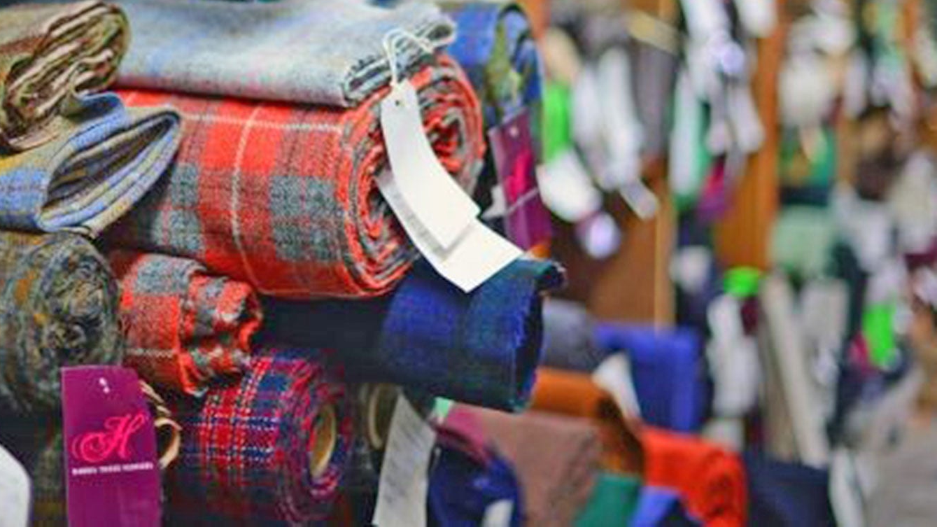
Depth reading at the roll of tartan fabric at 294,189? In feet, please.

6.3

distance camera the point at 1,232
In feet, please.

6.1

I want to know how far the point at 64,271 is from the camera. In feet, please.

6.1

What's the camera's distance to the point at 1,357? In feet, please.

5.9

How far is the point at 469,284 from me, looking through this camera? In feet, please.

6.5

